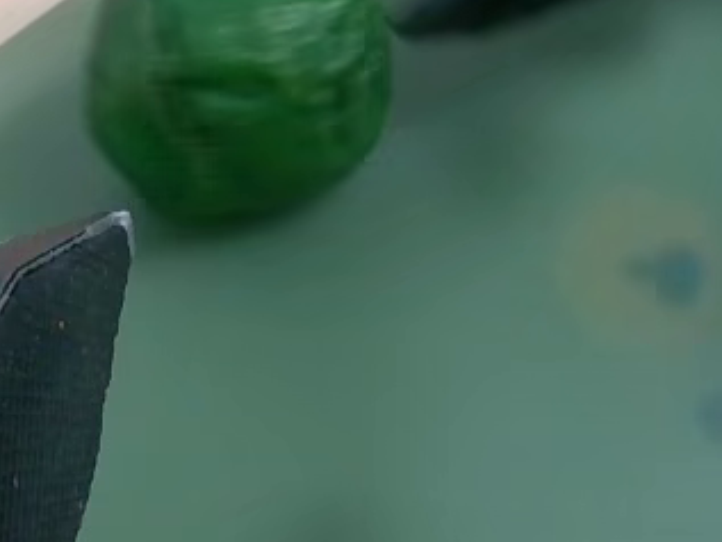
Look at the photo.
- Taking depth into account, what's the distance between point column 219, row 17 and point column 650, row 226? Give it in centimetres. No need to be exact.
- 10 centimetres.
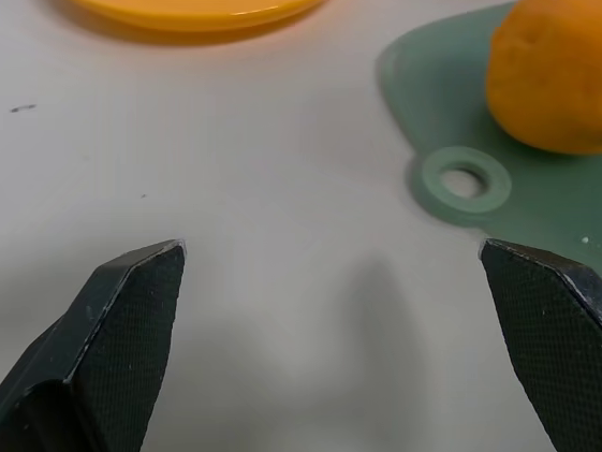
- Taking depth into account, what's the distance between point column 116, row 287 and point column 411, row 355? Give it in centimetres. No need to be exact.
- 9 centimetres.
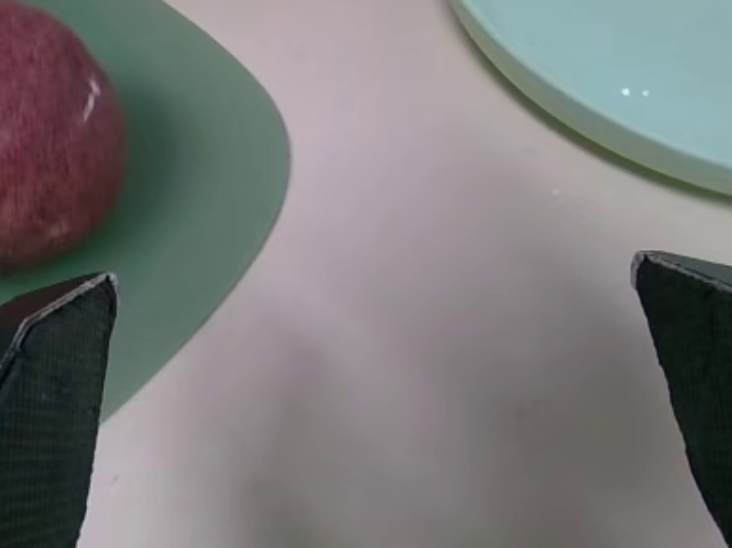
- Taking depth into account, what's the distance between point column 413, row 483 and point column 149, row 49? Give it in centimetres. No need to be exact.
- 15 centimetres.
